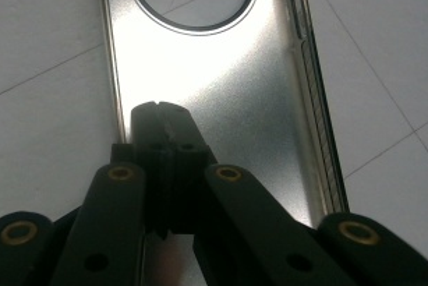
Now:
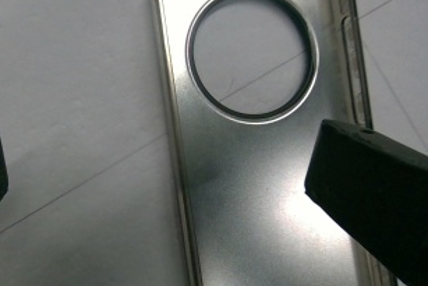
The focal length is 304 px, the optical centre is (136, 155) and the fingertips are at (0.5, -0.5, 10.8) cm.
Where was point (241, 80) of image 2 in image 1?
out of view
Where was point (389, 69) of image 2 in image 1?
out of view
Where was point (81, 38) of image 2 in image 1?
out of view
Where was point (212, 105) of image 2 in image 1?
[152, 18]
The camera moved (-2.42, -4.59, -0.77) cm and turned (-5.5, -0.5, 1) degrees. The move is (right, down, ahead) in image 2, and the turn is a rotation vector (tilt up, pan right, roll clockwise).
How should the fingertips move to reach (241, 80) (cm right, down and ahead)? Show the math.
In image 1: out of view, so can't triangulate
Depth by eye: about 12.4 cm
Right of the camera = (x - centre x) * depth / focal length = (241 - 136) * 12.4 / 304 = 4.3 cm
Down from the camera = (y - centre y) * depth / focal length = (80 - 155) * 12.4 / 304 = -3.1 cm
Offset = (right, down, depth) - fingertips = (4.3, -3.1, 12.4) - (0.5, -0.5, 10.8) = (3.8, -2.6, 1.6) cm
Between the fingers? no
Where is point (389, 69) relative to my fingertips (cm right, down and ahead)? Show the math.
In image 1: out of view, so can't triangulate
Depth by eye: about 13.0 cm
Right of the camera: about 11.0 cm
Down from the camera: about -3.7 cm
Offset = (right, down, depth) - fingertips = (11.0, -3.7, 13.0) - (0.5, -0.5, 10.8) = (10.5, -3.2, 2.2) cm
Between the fingers? no
